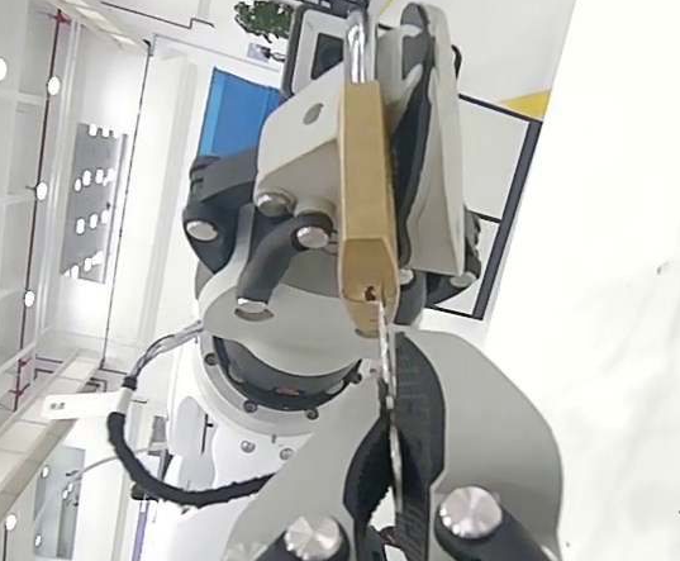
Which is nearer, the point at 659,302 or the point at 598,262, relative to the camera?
the point at 659,302

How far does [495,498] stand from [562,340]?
0.35 m

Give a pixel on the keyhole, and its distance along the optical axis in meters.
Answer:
(372,295), 0.126 meters

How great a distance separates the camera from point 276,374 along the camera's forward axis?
230 mm

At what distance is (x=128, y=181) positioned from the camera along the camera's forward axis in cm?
627.8

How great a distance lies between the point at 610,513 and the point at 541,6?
7.663ft

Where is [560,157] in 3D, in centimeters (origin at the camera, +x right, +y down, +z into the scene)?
(16.9, -9.6, 46.8)

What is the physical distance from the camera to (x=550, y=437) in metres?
0.09

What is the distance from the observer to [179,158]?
20.674 feet

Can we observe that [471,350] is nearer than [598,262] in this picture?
Yes

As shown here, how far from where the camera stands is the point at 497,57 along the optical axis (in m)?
2.57

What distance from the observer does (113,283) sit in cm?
630.9

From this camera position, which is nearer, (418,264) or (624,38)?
(418,264)

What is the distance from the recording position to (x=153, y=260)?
633.2 centimetres

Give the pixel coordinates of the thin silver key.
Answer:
(385, 350)

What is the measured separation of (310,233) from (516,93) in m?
2.38

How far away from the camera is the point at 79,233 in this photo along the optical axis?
6258mm

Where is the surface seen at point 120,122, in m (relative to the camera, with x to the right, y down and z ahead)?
(-2.143, -1.586, 6.242)

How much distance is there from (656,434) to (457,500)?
26.7 cm
